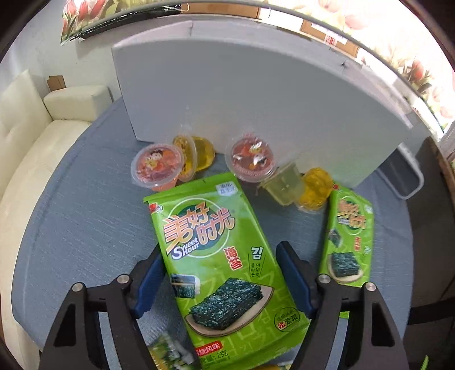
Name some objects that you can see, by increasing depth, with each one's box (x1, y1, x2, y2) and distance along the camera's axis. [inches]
- jelly cup: [131, 144, 184, 192]; 5.4 in
- jelly cup: [225, 135, 276, 183]; 5.8 in
- jelly cup: [260, 162, 304, 206]; 5.9 in
- jelly cup: [295, 168, 333, 213]; 6.0 in
- jelly cup: [173, 134, 215, 182]; 6.2 in

